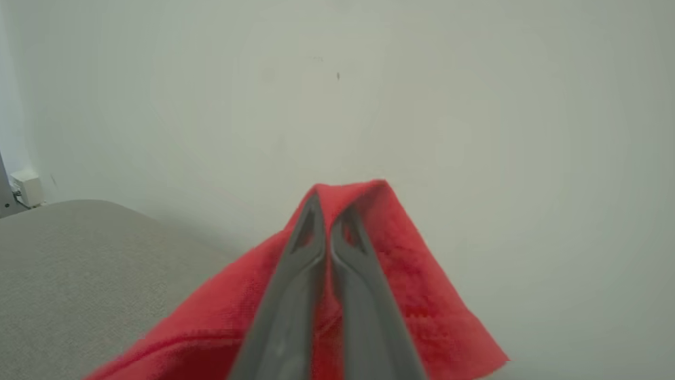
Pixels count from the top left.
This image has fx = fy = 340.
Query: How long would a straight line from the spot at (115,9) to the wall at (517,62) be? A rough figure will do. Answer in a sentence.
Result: They're about 70 centimeters apart.
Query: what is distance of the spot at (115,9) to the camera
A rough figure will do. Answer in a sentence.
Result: The spot at (115,9) sits about 62 centimeters away.
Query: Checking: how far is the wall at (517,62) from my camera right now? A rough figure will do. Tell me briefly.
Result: Somewhere near 35 centimeters.
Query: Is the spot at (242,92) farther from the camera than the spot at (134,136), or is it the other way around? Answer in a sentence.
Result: The spot at (134,136) sits farther back.
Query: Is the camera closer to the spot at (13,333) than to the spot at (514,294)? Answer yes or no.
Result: Yes
